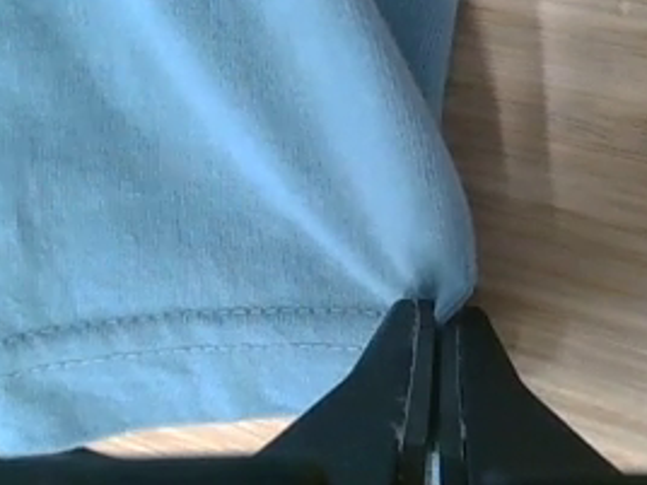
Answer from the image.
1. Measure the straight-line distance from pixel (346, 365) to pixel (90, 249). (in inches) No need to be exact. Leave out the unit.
2
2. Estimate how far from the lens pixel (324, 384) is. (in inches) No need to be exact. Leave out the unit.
6
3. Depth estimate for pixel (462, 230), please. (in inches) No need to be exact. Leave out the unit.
5
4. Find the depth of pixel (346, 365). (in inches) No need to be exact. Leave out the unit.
6
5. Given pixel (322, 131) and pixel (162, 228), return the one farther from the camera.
pixel (162, 228)
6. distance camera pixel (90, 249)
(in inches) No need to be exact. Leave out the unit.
7
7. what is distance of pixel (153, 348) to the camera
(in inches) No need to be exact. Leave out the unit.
7
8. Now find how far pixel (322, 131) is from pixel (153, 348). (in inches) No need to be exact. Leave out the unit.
2
